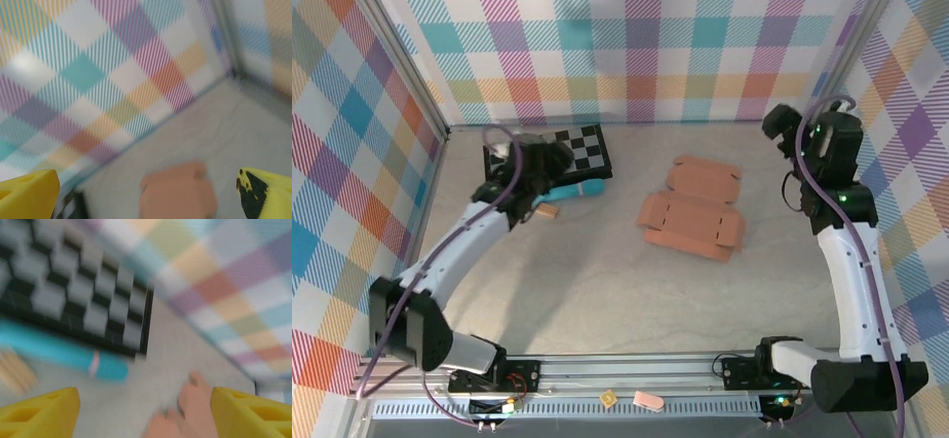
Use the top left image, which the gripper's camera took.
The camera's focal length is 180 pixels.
Aligning the TCP with the box at pixel (x=178, y=194) requires a shift to the right.
The forward offset of the box at pixel (x=178, y=194) from the gripper's fingertips along the approach axis is 24.6 cm.
Going by the hand-eye camera, the hand must shift toward the box at pixel (x=178, y=194) down.
